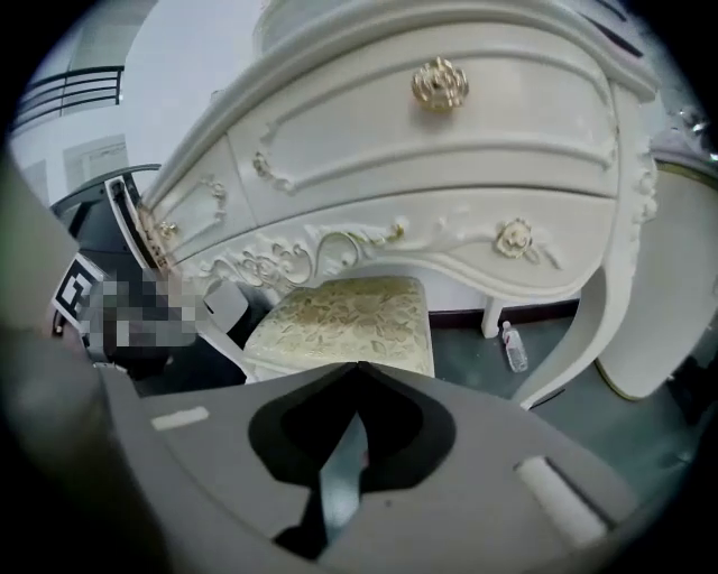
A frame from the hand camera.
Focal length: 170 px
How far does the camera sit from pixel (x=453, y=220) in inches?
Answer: About 4.5 in.
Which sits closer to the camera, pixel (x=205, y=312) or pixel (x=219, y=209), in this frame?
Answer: I'd say pixel (x=219, y=209).
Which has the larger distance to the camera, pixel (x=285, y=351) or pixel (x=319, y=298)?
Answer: Pixel (x=319, y=298), it's more distant.
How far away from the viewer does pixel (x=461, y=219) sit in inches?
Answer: I'd estimate 4.4 in.
